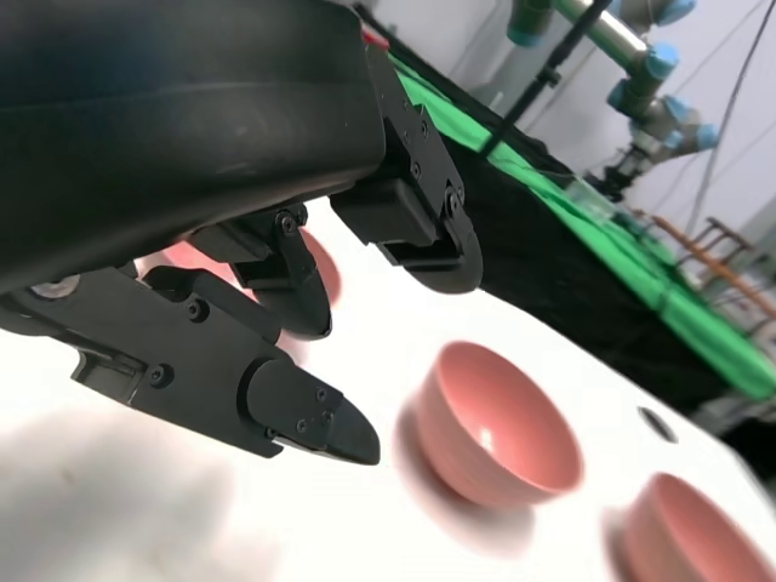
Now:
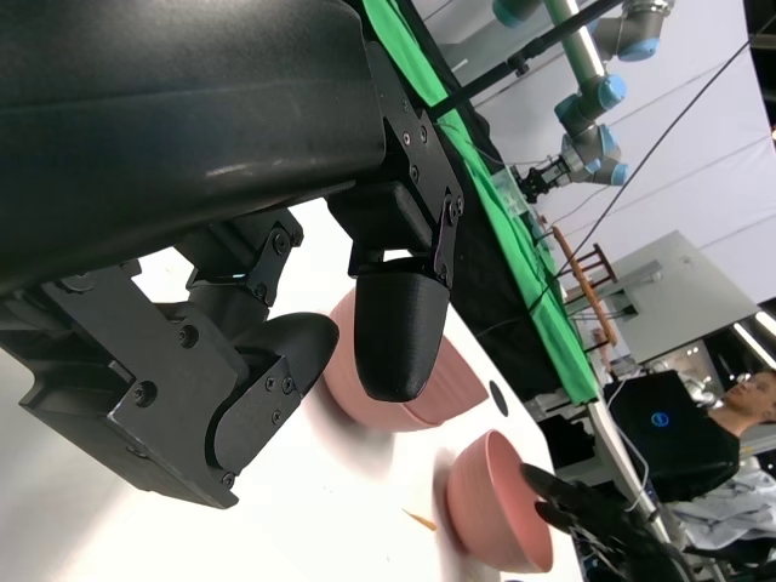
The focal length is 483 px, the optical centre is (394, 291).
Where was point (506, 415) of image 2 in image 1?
[673, 441]
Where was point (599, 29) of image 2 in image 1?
[625, 7]
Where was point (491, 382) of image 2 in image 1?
[640, 408]
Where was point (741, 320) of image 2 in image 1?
out of view
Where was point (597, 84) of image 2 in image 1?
[642, 59]
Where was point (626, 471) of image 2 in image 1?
out of view
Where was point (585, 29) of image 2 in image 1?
[606, 13]
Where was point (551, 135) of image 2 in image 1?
[613, 127]
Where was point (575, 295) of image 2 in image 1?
[708, 278]
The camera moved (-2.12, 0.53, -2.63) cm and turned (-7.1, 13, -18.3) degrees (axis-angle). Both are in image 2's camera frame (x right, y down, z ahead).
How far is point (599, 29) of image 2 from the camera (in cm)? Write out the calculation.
Match in image 1: (625, 7)
Lens distortion: small
Without the rotation = (625, 7) rotated by (7.1, -13, 18.3) degrees = (596, 25)
Shift in y = 25 - 29 = -4 px, too small to triangulate
Estimated depth ~ 177.0 cm
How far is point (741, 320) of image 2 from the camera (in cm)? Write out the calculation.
Match in image 1: out of view, so can't triangulate
Estimated depth ~ 143.7 cm
